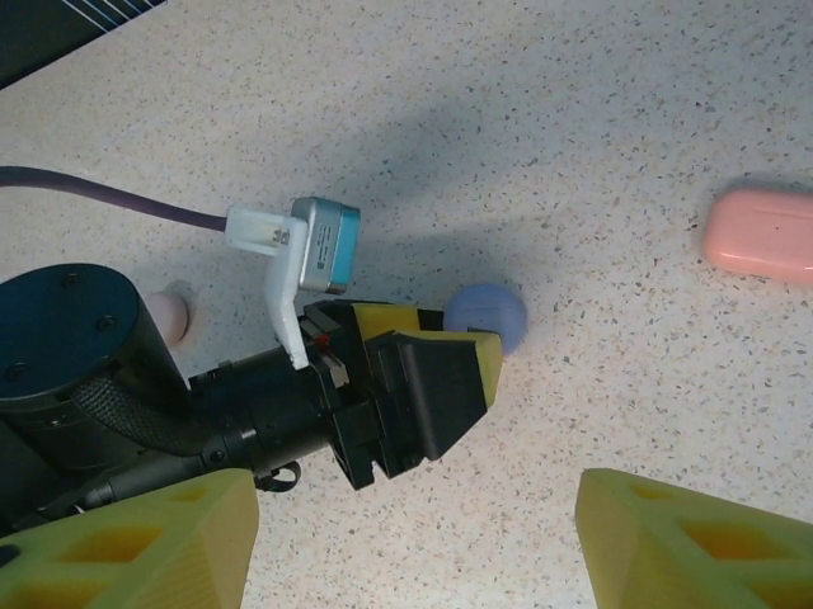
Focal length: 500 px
Relative to the gripper, the pale pink case at <757, 229> is on the right.
The fingertips would draw even with the pale pink case at <757, 229> after a forward move of 6.7in.
